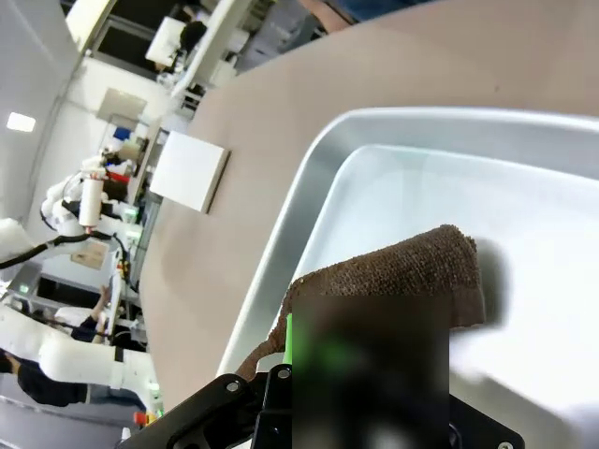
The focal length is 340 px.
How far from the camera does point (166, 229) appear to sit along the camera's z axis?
0.790m

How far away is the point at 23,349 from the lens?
2.005 feet

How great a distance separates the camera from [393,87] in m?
0.245

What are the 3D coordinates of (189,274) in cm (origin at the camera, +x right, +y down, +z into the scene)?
(-17.6, 6.7, 52.7)

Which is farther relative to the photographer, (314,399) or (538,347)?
(538,347)

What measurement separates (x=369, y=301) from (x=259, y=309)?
7.91 inches

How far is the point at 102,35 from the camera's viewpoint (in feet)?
14.501

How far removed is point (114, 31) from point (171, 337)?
19.949 ft

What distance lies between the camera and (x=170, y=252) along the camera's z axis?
26.65 inches

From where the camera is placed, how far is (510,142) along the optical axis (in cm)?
14.2

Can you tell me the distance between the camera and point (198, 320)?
17.26 inches

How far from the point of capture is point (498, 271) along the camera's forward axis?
0.464 feet

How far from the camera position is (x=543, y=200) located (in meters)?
0.130

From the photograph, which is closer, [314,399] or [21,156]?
[314,399]

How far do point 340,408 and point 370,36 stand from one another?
32.6cm

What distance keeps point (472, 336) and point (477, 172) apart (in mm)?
85

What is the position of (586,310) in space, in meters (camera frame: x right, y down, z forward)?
(0.115, 0.031, 0.100)

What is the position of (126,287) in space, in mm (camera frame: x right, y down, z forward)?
(-1197, 382, 2153)

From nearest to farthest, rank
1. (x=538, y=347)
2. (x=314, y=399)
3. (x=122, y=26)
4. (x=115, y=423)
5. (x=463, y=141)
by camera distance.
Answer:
1. (x=314, y=399)
2. (x=538, y=347)
3. (x=463, y=141)
4. (x=115, y=423)
5. (x=122, y=26)

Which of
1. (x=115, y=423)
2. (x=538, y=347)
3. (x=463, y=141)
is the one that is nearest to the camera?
(x=538, y=347)

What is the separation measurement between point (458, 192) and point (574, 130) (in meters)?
0.075

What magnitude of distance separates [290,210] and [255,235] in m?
0.107
